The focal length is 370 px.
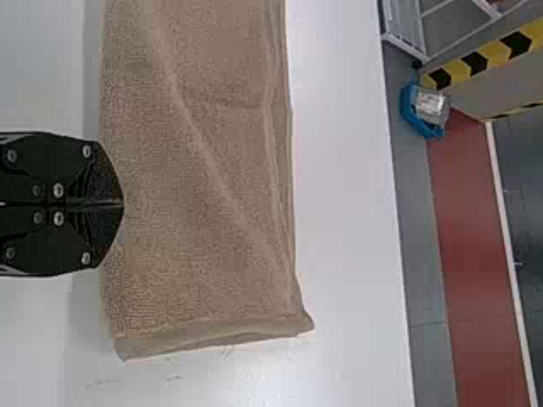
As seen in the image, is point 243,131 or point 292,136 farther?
point 292,136

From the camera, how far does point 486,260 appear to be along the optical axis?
236.7cm

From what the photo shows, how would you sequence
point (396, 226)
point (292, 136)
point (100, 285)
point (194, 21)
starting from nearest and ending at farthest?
point (100, 285) < point (194, 21) < point (292, 136) < point (396, 226)

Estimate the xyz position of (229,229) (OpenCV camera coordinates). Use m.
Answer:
(-0.032, 0.020, 0.280)

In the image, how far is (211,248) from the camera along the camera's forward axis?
0.272 metres

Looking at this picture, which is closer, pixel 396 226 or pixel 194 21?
pixel 194 21

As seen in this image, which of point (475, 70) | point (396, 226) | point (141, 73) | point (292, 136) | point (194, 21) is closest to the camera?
point (141, 73)

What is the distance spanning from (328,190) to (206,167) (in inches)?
5.86

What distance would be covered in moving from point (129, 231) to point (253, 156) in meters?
0.124

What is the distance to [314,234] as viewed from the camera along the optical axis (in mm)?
353

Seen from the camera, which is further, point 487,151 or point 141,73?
point 487,151

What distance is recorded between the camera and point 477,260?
229.1cm

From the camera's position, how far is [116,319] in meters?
0.226

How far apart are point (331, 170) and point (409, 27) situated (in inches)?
83.79

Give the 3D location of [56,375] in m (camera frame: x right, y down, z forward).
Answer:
(-0.124, 0.100, 0.204)

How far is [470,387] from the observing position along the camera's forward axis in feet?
6.496

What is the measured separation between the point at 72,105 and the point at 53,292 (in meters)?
0.124

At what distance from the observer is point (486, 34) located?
1956 mm

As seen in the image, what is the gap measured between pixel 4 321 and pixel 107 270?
6.1 cm

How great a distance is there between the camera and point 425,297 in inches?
73.54

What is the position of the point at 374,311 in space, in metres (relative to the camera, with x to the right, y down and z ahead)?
(0.104, 0.110, 0.383)

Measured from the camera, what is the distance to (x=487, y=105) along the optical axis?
2450mm

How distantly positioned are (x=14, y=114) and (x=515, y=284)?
2999mm
